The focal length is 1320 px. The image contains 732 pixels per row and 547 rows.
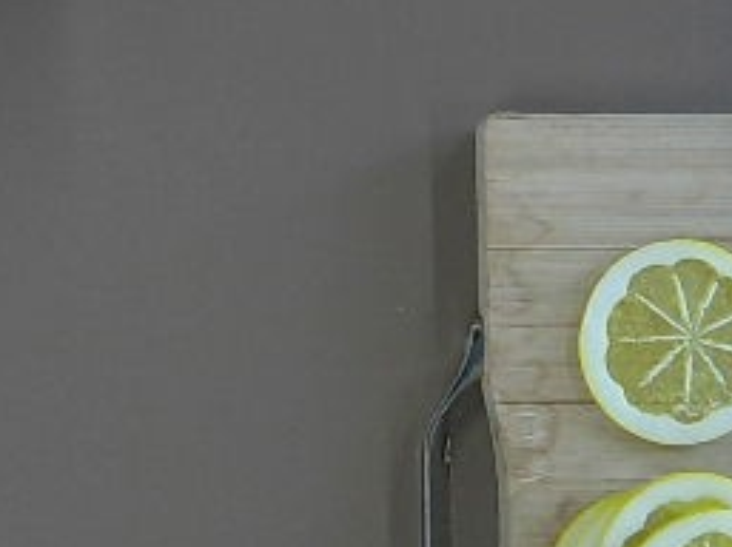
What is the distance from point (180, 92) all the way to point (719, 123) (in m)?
0.16

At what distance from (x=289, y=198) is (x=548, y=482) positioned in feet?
0.37

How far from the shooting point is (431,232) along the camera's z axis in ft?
1.31

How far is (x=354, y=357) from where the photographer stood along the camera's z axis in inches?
15.58

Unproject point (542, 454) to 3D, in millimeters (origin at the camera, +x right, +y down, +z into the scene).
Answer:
(50, 51, 381)

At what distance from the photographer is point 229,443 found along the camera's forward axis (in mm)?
392

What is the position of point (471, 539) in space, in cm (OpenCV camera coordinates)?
(3.1, 7.8, 39.6)

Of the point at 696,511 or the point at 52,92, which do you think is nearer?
the point at 696,511

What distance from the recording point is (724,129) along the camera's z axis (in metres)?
0.39

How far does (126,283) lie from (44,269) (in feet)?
0.08

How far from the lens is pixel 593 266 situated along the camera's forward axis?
1.267 feet

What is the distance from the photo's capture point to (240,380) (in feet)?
1.29

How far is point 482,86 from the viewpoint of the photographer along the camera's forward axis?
0.40 metres

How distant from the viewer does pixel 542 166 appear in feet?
1.27

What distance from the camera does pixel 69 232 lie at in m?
0.39

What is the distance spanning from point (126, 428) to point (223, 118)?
97mm

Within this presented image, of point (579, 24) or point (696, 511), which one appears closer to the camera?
point (696, 511)

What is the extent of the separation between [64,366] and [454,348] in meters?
0.12

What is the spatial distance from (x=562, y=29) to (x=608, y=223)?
0.211 ft

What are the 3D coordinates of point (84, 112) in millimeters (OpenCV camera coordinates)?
(-85, -48, 396)
